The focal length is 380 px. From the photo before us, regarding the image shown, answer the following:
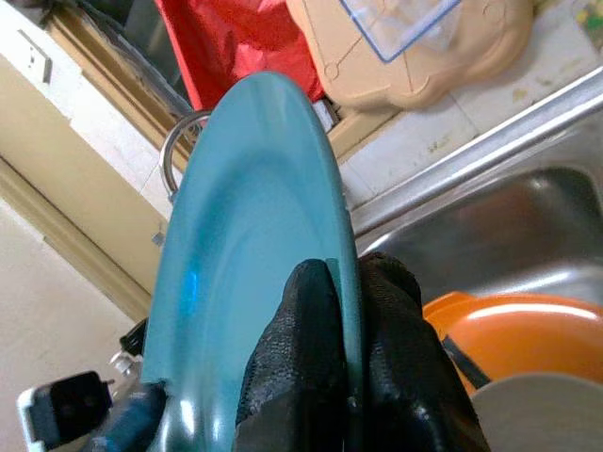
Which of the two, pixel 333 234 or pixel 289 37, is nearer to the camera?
pixel 333 234

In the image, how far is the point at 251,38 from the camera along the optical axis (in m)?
0.611

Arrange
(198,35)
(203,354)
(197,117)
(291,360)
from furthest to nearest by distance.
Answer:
(198,35), (197,117), (203,354), (291,360)

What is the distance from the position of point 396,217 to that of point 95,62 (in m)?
0.685

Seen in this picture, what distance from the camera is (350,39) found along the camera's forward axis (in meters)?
0.493

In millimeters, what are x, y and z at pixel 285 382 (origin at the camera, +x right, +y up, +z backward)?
(-2, -25, -58)

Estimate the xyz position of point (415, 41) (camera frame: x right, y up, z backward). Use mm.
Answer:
(128, 201, -417)

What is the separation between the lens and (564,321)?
0.369 meters

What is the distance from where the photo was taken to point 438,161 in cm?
53.3

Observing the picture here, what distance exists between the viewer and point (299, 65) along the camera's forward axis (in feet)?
1.936

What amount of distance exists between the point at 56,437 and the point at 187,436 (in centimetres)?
11.3

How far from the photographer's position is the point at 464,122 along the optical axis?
49.6 cm

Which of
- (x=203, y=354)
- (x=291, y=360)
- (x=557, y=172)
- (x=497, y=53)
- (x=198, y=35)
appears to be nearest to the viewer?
(x=291, y=360)

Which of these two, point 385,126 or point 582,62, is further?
point 385,126

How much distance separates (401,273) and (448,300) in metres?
0.394

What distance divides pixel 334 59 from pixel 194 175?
378 millimetres

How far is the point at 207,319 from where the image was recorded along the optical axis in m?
0.225

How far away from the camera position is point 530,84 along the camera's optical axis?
1.432 ft

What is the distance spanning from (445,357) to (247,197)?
132 millimetres

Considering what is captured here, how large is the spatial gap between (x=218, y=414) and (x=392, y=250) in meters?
0.391

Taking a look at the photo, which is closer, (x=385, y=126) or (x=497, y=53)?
(x=497, y=53)

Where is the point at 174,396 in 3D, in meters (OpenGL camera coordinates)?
(-0.074, -0.104, -0.226)

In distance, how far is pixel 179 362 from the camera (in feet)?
0.769
